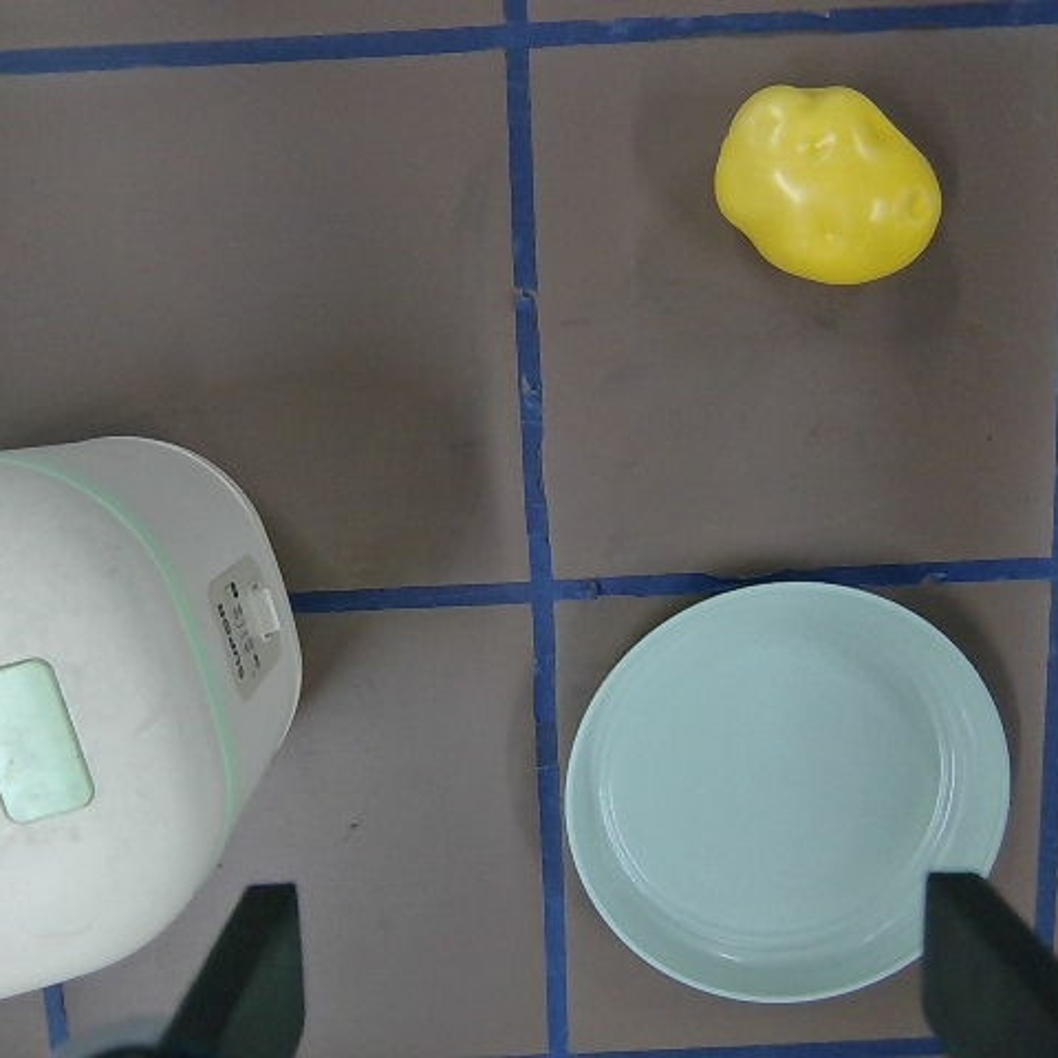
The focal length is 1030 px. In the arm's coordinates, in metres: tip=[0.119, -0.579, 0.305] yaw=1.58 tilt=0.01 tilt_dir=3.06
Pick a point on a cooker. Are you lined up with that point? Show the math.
Cooker: at (20, 772)
Where the gripper would land: (556, 587)
Error right in the picture ≈ -0.155 m
Error up in the picture ≈ -0.020 m
Picture right, in the arm's axes = (cos(yaw), sin(yaw)) = (cos(1.58), sin(1.58)) = (-0.009, 1.000)
Picture up, in the arm's axes = (-sin(yaw), cos(yaw)) = (-1.000, -0.009)
Move = error right × picture right + error up × picture up = -0.155 × (-0.009, 1.000) + (-0.020) × (-1.000, -0.009) = (0.021, -0.155) m
Goal = tip + move = (0.119, -0.579) + (0.021, -0.155) = (0.140, -0.734) m
Distance to move = √(0.021² + (-0.155)²) = 0.156 m
Lined up (within 0.02 m)? 0.156 ≥ 0.02, so no
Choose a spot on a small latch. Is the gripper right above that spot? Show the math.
Small latch: at (263, 613)
Where the gripper would land: (556, 587)
Error right in the picture ≈ -0.114 m
Error up in the picture ≈ 0.005 m (measured in the arm's xy plane; from this camera angle, the point appears below the landing spot)
Picture right, in the arm's axes = (cos(yaw), sin(yaw)) = (cos(1.58), sin(1.58)) = (-0.009, 1.000)
Picture up, in the arm's axes = (-sin(yaw), cos(yaw)) = (-1.000, -0.009)
Move = error right × picture right + error up × picture up = -0.114 × (-0.009, 1.000) + 0.005 × (-1.000, -0.009) = (-0.004, -0.114) m
Goal = tip + move = (0.119, -0.579) + (-0.004, -0.114) = (0.115, -0.693) m
Distance to move = √((-0.004)² + (-0.114)²) = 0.114 m
Lined up (within 0.02 m)? 0.114 ≥ 0.02, so no
